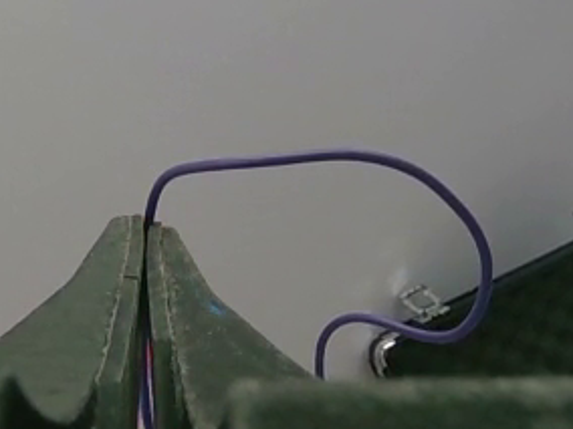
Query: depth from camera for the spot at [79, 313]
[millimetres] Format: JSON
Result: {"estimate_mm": 95}
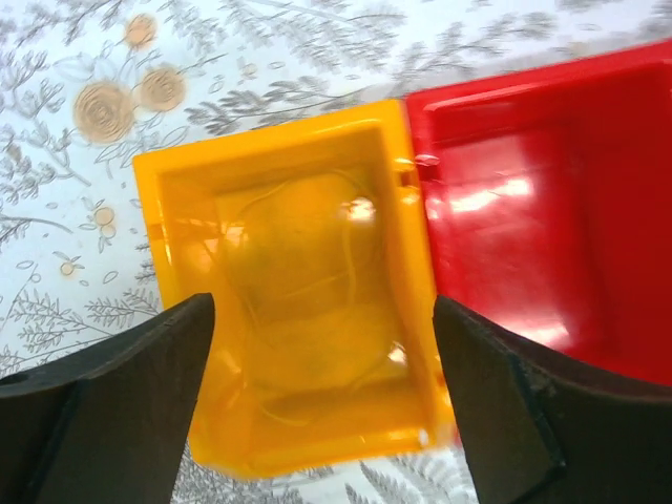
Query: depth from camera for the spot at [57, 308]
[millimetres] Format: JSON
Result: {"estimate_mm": 266}
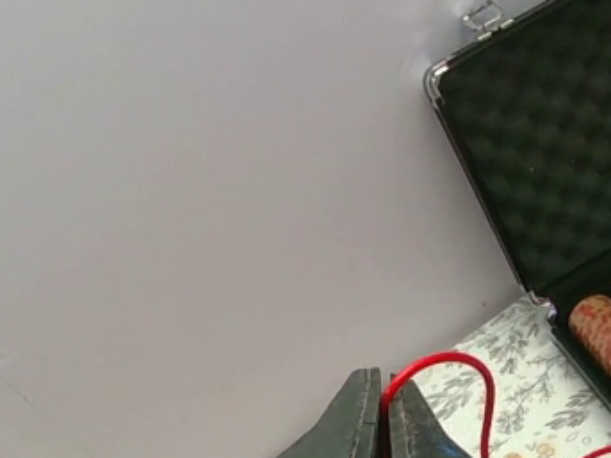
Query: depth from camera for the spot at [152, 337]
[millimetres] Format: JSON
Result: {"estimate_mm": 517}
